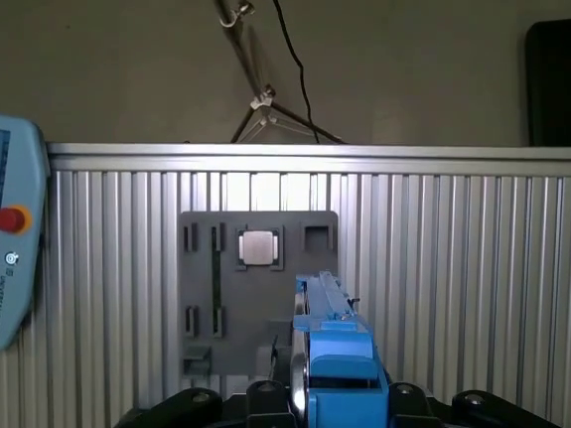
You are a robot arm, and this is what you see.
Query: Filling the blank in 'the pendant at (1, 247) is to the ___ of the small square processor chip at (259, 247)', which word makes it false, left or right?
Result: Right
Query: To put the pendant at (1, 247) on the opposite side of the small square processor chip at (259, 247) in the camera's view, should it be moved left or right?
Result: Right
